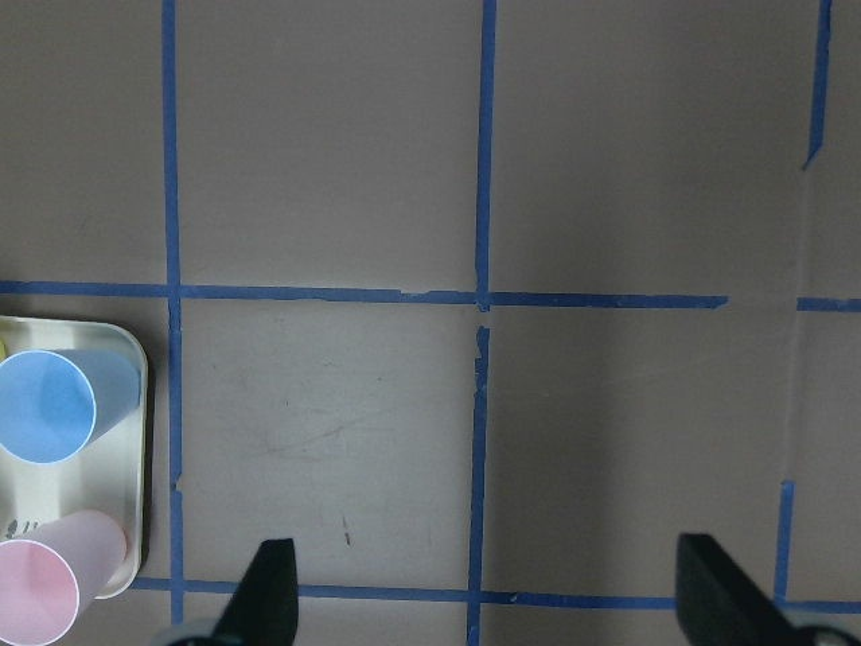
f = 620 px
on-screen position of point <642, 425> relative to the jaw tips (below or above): above
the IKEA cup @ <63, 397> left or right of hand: left
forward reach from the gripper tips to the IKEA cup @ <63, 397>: 0.305 m
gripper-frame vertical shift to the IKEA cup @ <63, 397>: down by 0.032 m
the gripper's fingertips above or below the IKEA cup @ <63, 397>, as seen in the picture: below
